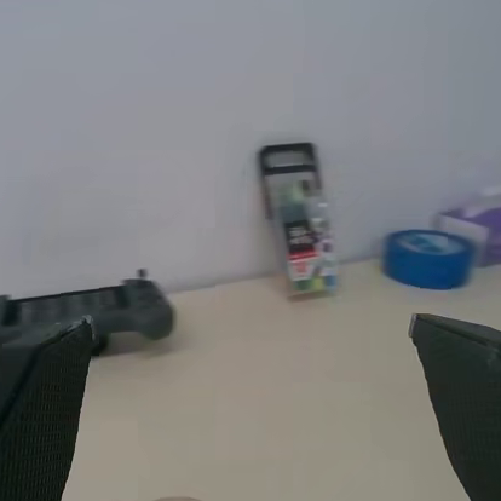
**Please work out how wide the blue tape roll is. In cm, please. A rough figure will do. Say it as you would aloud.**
Twelve centimetres

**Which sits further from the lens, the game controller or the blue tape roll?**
The blue tape roll

